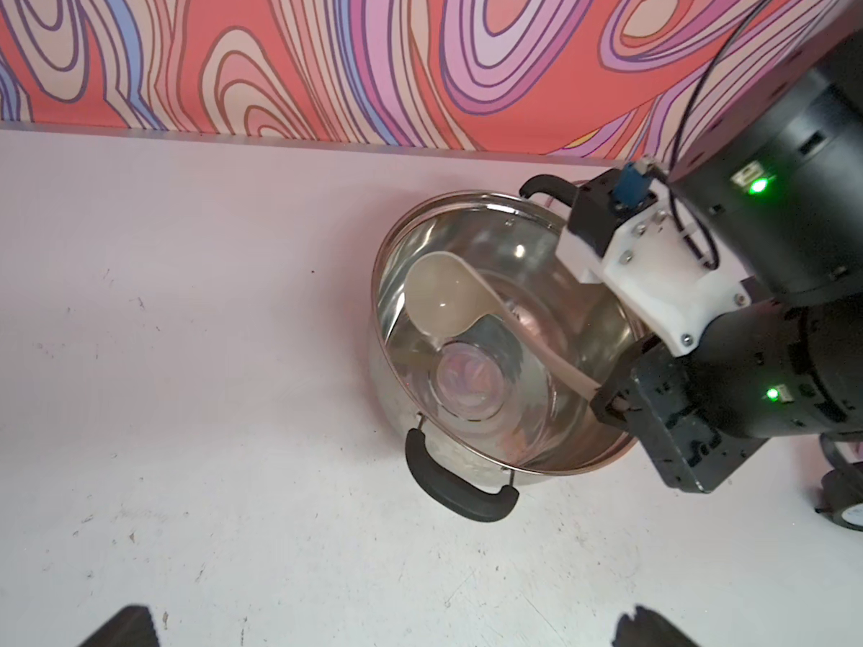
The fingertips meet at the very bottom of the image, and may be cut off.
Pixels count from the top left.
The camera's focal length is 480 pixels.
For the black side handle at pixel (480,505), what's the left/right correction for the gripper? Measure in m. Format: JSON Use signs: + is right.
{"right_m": 0.060}
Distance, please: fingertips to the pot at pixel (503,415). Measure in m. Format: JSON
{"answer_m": 0.416}
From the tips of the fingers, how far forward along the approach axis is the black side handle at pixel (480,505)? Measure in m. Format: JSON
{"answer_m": 0.181}
